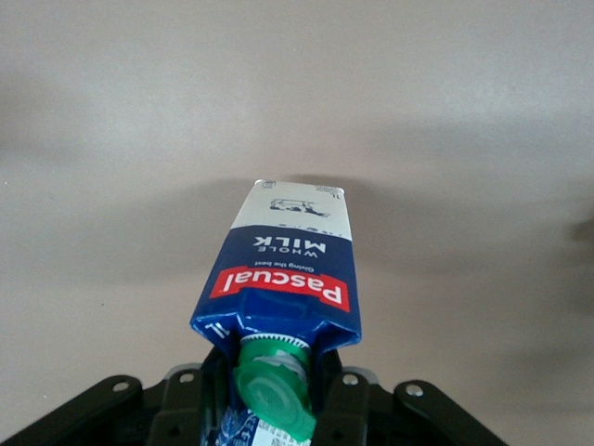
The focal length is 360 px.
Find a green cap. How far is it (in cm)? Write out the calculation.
Pixel: (271, 389)
Edge pixels: (239, 394), (306, 387)
Apparent span = sqrt((306 - 239)^2 + (394 - 387)^2) = 67 px
Real span: about 2.5 cm
Distance from the camera = focal length * real span / apparent span = 360 * 2.5 / 67 = 13.4 cm
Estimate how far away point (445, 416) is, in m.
0.097
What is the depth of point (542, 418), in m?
0.456
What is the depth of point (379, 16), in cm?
33.2
